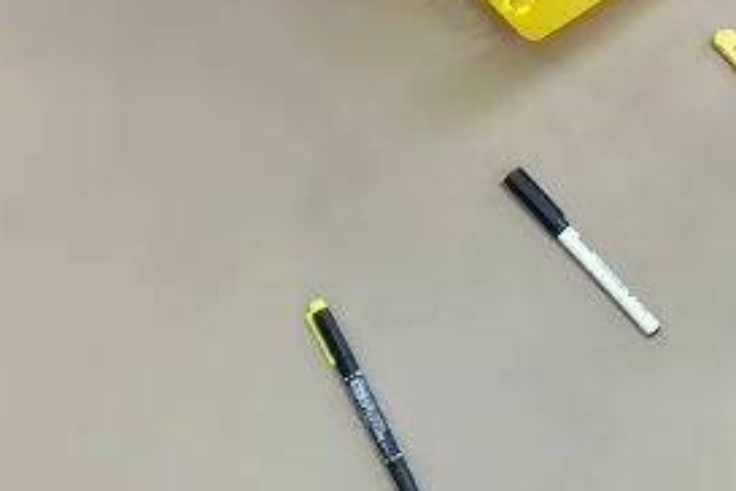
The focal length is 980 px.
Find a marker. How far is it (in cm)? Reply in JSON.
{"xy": [518, 182], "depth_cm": 60.2}
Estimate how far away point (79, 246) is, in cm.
55.7
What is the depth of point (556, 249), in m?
0.599
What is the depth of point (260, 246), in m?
0.572
